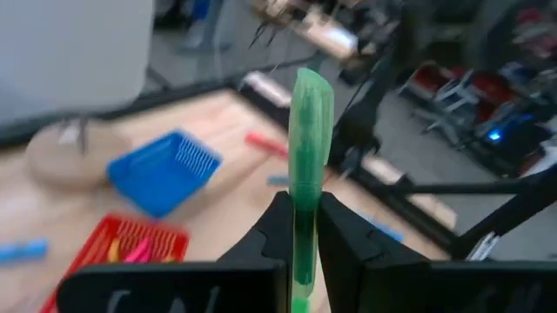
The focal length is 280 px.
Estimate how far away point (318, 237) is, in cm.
10.1
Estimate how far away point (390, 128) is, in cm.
327.2
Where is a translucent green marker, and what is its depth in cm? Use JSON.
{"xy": [310, 129], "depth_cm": 9.3}
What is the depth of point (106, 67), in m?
0.309
